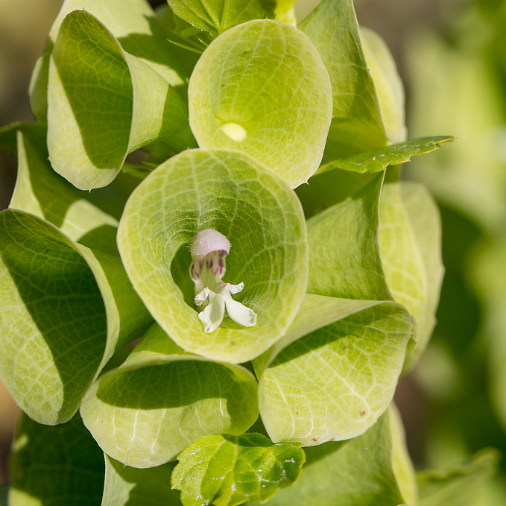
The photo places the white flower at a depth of 12 cm.
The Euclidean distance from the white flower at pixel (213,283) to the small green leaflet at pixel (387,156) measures 3 cm.
